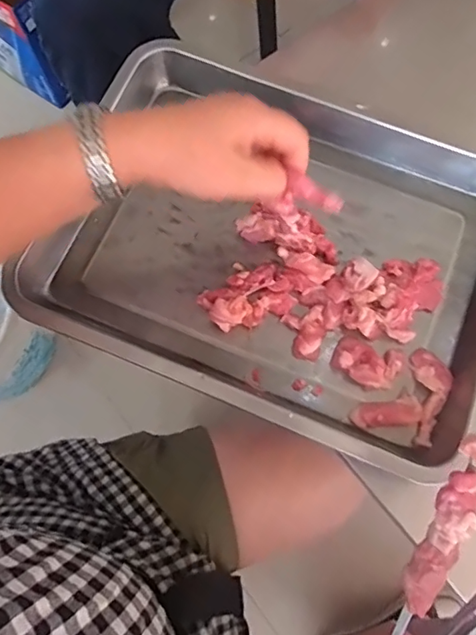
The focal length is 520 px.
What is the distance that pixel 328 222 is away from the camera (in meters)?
0.469

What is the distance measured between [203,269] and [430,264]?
198 mm

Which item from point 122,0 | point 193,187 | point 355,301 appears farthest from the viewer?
point 122,0

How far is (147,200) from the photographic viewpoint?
0.469 meters

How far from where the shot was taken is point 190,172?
316 millimetres

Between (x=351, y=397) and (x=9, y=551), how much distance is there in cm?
27.8

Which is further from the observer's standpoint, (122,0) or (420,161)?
(122,0)

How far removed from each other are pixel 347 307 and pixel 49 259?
0.257 metres

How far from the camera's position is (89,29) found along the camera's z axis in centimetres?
64.1

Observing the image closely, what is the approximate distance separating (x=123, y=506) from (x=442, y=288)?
0.344 meters

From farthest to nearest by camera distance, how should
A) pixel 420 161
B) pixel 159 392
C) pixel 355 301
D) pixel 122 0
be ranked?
pixel 159 392 → pixel 122 0 → pixel 420 161 → pixel 355 301

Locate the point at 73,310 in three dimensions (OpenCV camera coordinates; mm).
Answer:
(-142, -7, 457)

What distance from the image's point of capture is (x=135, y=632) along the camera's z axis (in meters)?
0.256

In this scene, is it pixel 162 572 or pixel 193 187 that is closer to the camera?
pixel 193 187

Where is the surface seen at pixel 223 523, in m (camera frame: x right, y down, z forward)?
(-0.013, 0.190, 0.503)

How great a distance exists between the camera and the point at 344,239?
0.467 meters

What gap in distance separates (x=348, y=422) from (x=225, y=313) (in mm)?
133

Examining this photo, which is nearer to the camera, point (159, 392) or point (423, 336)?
point (423, 336)

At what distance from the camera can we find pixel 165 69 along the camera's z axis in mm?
478

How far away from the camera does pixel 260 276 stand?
43.9 cm

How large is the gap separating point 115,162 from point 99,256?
17.5cm

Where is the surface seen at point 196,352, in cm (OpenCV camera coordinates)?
(-3.6, 2.9, 45.5)

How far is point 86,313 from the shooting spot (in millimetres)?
463
